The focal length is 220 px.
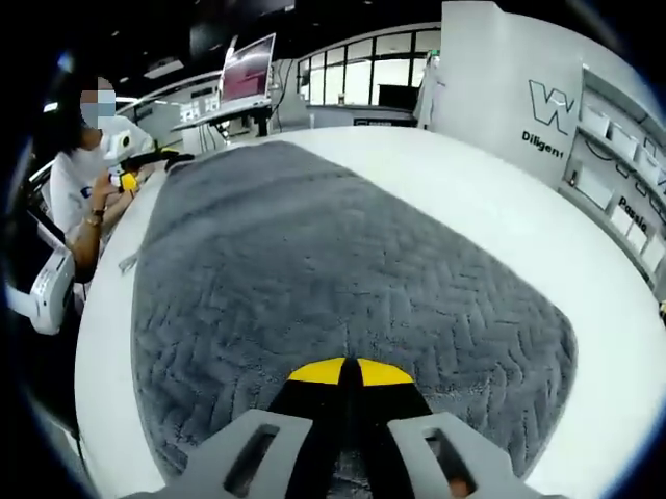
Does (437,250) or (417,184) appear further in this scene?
(417,184)

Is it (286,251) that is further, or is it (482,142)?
(482,142)

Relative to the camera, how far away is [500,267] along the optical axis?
17.1cm

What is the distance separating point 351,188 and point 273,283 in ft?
0.575

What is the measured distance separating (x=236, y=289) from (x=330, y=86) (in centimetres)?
574.8

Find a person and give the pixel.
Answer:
(73, 199)

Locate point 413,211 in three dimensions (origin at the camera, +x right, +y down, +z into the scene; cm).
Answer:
(7.9, -5.5, 23.8)

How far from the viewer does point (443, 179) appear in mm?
354

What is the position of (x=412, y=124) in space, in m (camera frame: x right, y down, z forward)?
(0.806, -1.601, 2.145)

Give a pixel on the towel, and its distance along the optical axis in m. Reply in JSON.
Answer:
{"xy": [312, 270], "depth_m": 0.165}

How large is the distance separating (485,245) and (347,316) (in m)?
0.177

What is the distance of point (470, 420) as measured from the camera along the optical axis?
0.082 m

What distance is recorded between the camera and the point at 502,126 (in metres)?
1.546

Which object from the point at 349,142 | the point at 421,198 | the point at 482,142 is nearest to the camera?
the point at 421,198

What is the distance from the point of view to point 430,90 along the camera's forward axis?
173.5 cm

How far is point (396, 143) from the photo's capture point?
54.7cm

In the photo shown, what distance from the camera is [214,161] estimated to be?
40.5cm

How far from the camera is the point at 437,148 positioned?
0.572 meters

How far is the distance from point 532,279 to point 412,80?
3.861 m
